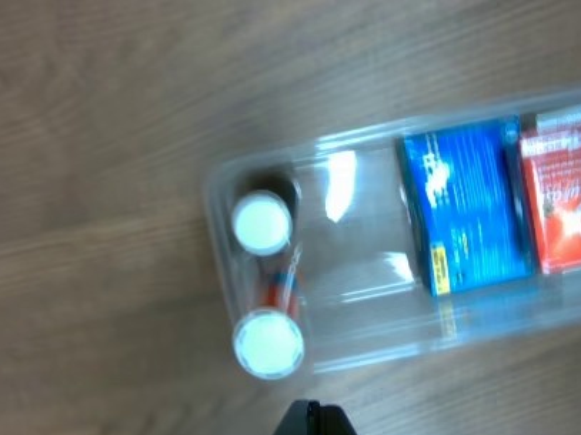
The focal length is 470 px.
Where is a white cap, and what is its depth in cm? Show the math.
Position in the image: (267, 340)
Opposite edges: (268, 308), (268, 378)
Span in pixels = 378 − 308 = 70 px
Actual span ≈ 3.2 cm
Depth = focal length × actual span ÷ span in pixels = 470 × 3.2 ÷ 70 = 21.5 cm
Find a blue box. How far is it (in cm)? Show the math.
Position in the image: (461, 159)
Opposite edges: (456, 128), (486, 285)
Span in pixels = √((486 − 456)² + (285 − 128)²) = 160 px
Actual span ≈ 11.2 cm
Depth = focal length × actual span ÷ span in pixels = 470 × 11.2 ÷ 160 = 32.9 cm
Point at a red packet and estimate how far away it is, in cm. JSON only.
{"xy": [578, 157], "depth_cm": 28.3}
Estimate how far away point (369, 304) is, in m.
0.373
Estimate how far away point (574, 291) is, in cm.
37.9
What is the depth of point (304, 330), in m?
0.374
